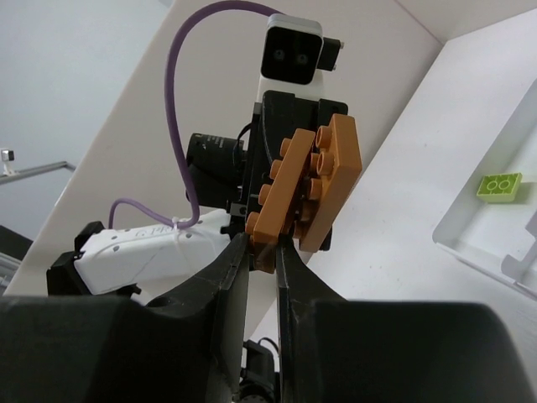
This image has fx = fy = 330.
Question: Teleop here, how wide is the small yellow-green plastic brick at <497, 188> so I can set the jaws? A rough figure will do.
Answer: 0.05m.

